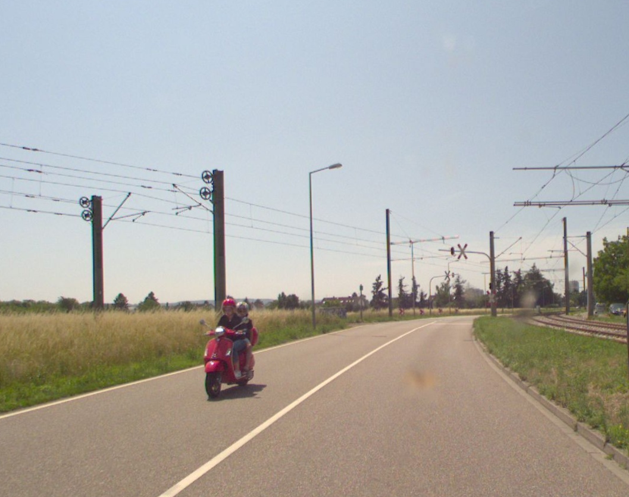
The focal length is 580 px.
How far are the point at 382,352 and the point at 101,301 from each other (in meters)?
19.6

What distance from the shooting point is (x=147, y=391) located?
1070cm

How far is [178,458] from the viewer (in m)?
5.92

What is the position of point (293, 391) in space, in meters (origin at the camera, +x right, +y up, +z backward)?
(-0.31, -2.50, -10.16)

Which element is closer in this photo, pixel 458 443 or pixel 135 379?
pixel 458 443

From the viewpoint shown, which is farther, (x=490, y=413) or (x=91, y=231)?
(x=91, y=231)

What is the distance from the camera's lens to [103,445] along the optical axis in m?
6.66

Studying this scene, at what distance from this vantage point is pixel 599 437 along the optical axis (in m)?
5.55

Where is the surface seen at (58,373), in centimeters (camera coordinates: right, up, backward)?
(-526, -266, -1305)

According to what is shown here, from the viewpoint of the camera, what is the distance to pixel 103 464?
5.91m

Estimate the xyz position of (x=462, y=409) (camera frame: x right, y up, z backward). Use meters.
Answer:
(2.15, -2.28, -7.90)

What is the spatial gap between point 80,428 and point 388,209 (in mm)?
50276

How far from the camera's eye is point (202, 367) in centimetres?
1458

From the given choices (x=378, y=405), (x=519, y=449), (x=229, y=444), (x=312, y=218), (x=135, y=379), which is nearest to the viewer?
(x=519, y=449)

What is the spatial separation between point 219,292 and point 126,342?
10.6 meters

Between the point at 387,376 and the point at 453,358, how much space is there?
4.09 meters

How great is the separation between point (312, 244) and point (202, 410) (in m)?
22.2

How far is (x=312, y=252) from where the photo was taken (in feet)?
100

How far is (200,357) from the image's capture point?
16339 millimetres

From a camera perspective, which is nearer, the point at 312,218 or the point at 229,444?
the point at 229,444

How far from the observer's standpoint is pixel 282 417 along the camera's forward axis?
789 centimetres

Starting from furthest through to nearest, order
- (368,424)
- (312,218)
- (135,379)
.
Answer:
(312,218), (135,379), (368,424)

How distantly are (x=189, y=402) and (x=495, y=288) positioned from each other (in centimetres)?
4179
